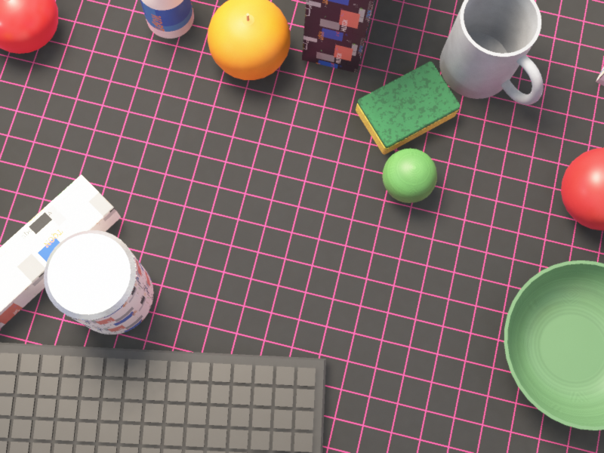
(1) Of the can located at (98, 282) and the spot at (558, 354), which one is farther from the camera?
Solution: The spot at (558, 354)
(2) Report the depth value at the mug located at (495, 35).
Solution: About 85.0 cm
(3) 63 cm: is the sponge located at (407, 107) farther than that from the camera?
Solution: Yes
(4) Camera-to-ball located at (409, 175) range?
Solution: About 76.9 cm
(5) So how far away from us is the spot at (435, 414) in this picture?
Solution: About 76.7 cm
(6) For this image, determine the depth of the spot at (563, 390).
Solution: About 77.1 cm
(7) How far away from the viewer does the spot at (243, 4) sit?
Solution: About 78.2 cm
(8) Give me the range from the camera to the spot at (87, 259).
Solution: About 68.0 cm
